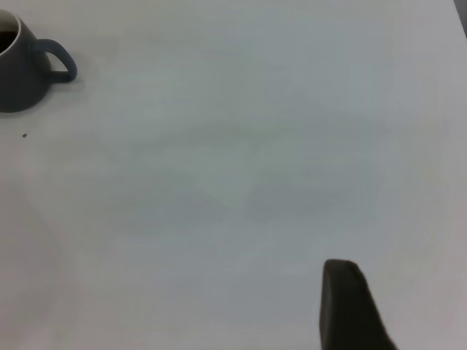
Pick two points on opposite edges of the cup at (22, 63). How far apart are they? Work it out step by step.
True span ≈ 10.3 cm
Endpoints: (22, 20), (22, 110)
Span in pixels = 110 - 20 = 90 px
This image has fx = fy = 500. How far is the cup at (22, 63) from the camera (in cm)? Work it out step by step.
Distance = focal length × true span / span in pixels = 500 × 10.3 / 90 = 57.2 cm
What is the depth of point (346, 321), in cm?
9.2
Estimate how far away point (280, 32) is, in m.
0.627
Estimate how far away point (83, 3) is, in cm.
66.4
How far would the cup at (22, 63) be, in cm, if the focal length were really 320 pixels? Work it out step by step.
Distance = focal length × true span / span in pixels = 320 × 10.3 / 90 = 36.6 cm
